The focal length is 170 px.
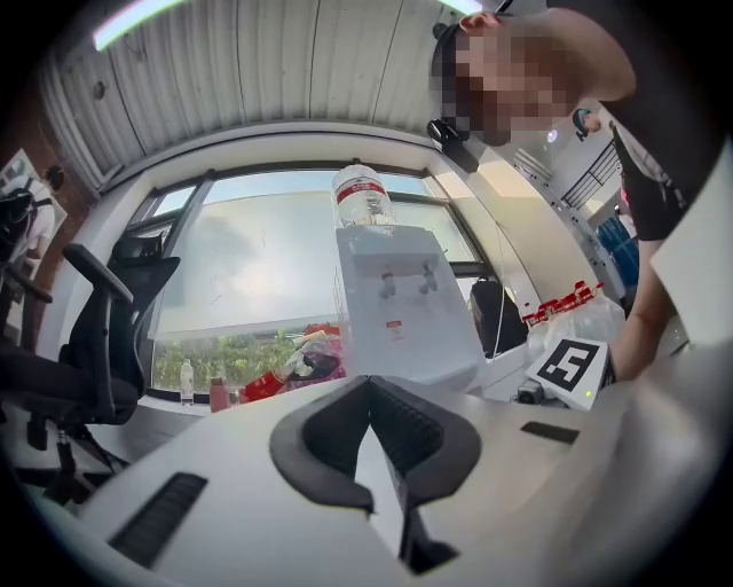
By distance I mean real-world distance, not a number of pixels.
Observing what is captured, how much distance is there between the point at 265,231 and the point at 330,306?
792 mm

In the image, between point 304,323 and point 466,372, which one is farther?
point 304,323

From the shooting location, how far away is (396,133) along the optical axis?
1539mm

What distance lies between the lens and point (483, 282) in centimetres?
108.3

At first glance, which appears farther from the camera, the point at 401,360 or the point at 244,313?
the point at 244,313

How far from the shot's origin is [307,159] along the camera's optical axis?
1587 millimetres

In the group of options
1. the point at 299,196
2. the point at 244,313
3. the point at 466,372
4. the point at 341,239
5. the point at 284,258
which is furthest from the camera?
the point at 299,196

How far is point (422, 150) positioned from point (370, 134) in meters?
0.65

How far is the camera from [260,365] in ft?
2.66

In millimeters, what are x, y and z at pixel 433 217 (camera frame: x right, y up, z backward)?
(643, 732, -1521)

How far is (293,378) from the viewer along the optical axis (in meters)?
0.60

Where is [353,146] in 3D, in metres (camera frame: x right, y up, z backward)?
(-0.143, 1.606, -1.546)

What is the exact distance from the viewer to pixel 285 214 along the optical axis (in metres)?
1.25

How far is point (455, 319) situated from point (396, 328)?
0.520 feet

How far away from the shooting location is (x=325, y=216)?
130.9cm

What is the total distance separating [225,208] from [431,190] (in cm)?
221.7

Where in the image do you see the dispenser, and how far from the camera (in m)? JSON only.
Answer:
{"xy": [401, 308], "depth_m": 0.397}

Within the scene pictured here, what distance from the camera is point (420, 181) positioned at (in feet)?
6.42
